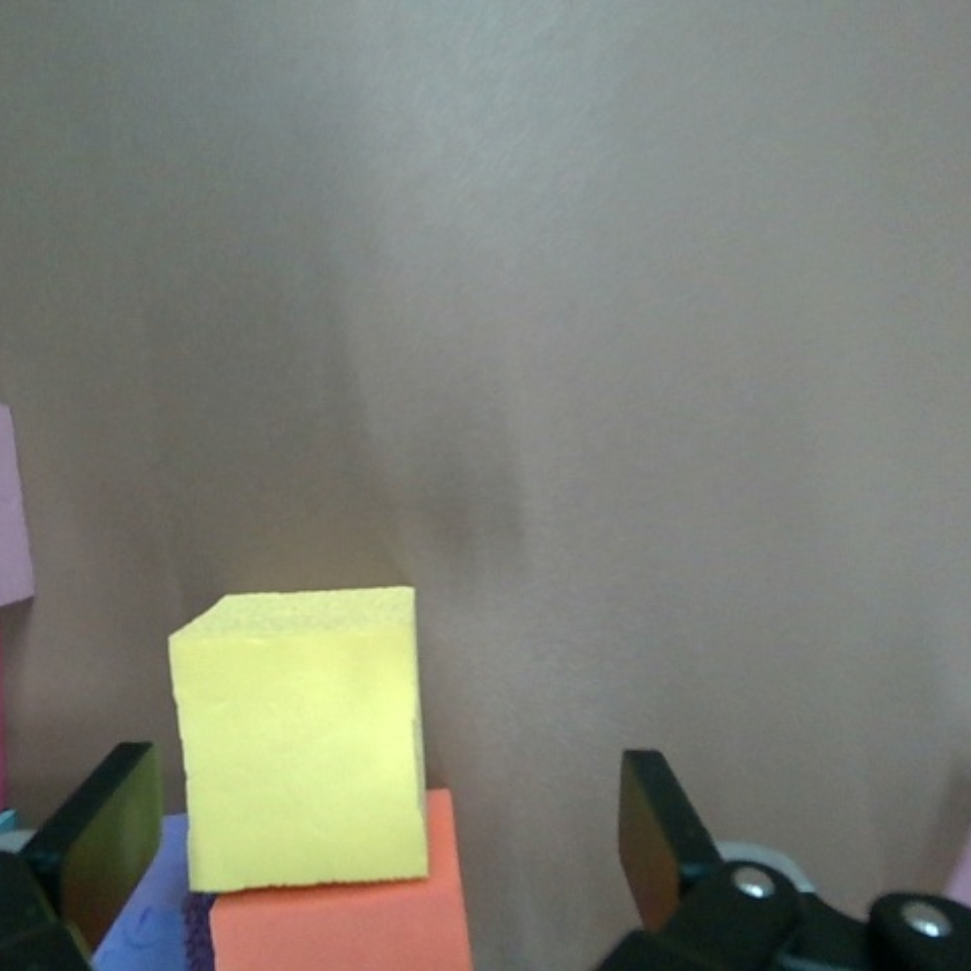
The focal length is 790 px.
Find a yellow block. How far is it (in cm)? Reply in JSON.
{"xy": [298, 702], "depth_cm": 16.7}
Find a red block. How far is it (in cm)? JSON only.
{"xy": [405, 925], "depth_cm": 16.4}
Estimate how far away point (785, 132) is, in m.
0.248
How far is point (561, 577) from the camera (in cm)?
24.9
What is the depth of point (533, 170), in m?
0.246
